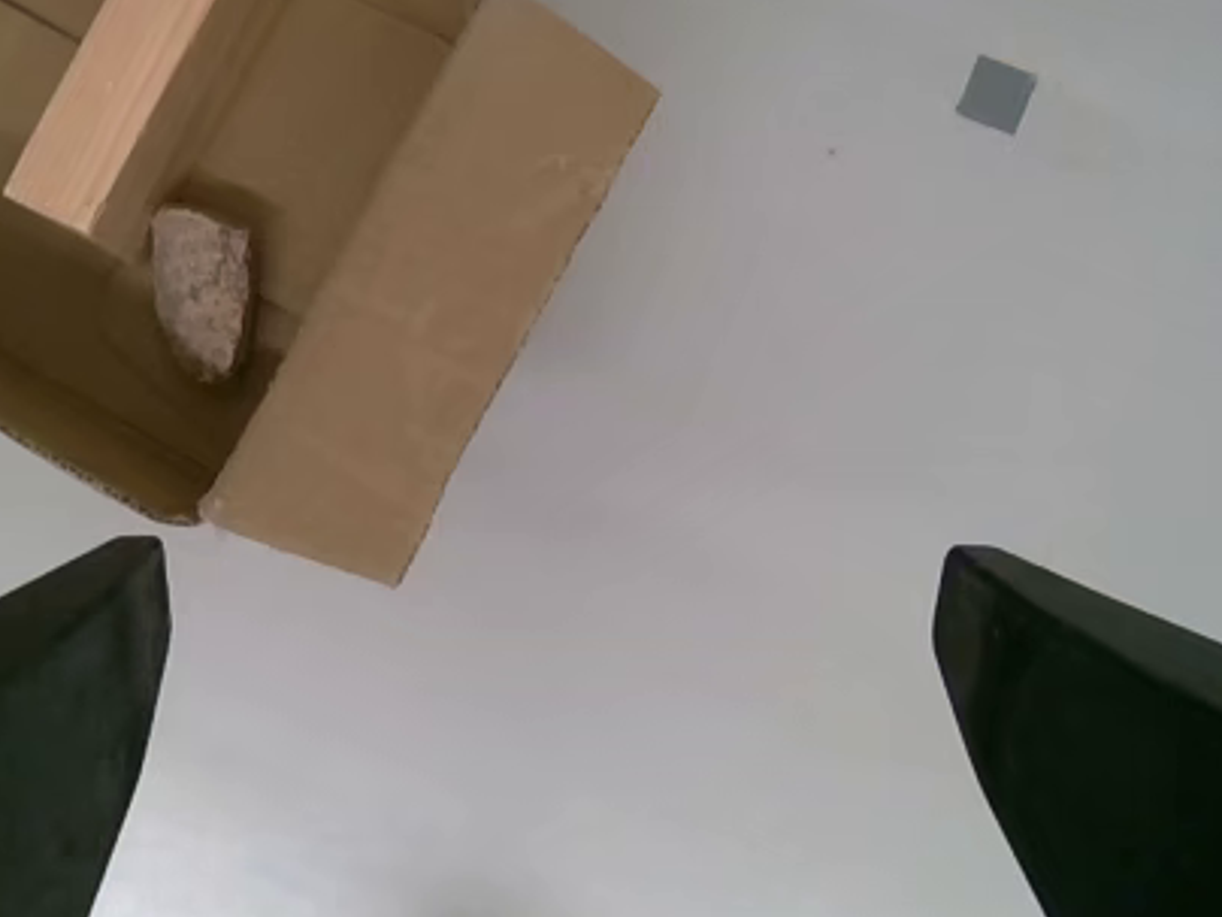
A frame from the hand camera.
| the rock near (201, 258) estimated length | 6.2 cm. |
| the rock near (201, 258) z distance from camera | 44.1 cm. |
